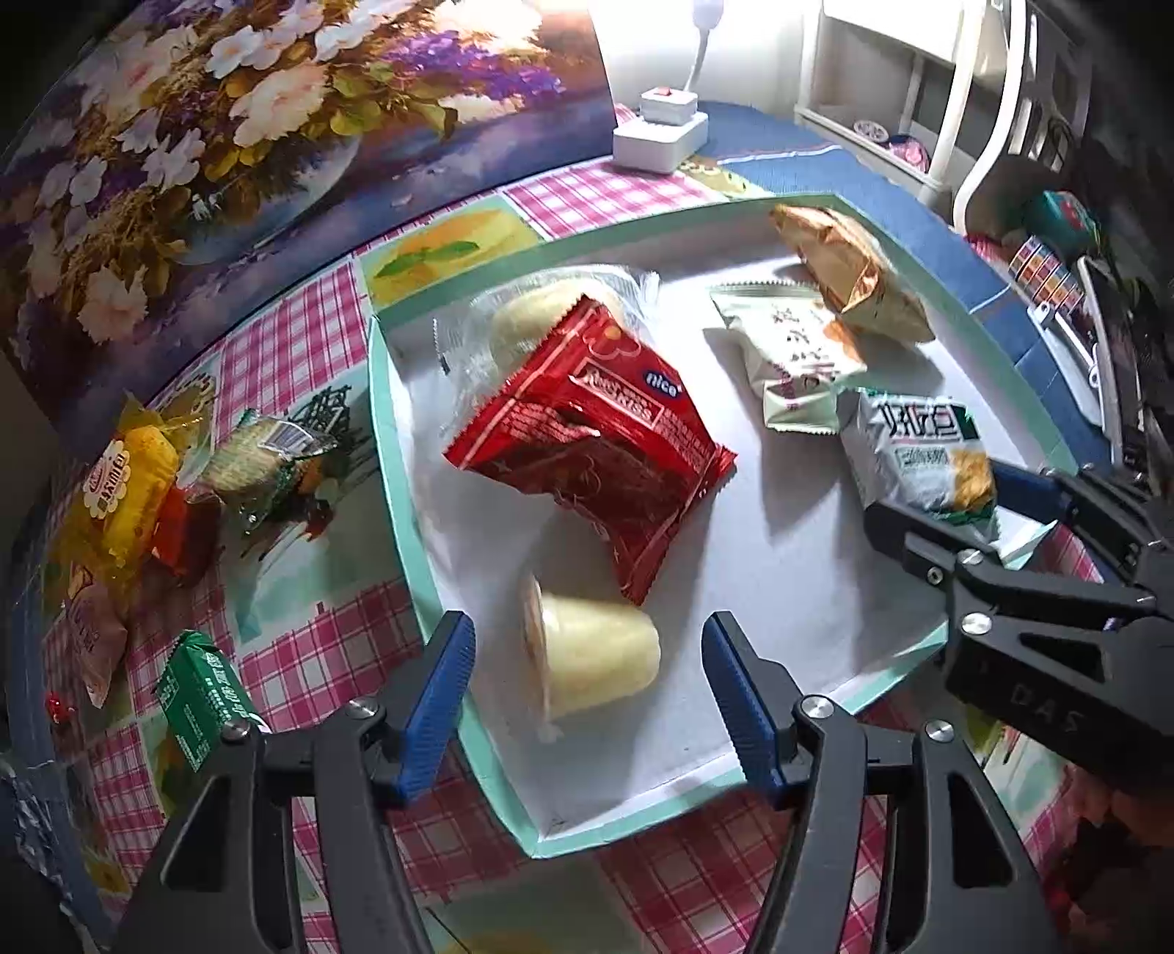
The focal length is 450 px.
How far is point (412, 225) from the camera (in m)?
0.278
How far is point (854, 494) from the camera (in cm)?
16.2
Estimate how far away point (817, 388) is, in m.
0.159
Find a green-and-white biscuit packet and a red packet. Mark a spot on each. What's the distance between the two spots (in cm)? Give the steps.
Green-and-white biscuit packet: pixel (800, 356), depth ≈ 16.6 cm
Red packet: pixel (596, 425), depth ≈ 12.6 cm
Difference in the image plane ≈ 9.5 cm
Depth difference = 16.6 − 12.6 = 4.0 cm
Distance = √(difference in the image plane² + depth difference²) = √(9.5² + 4.0²) = 10.3 cm
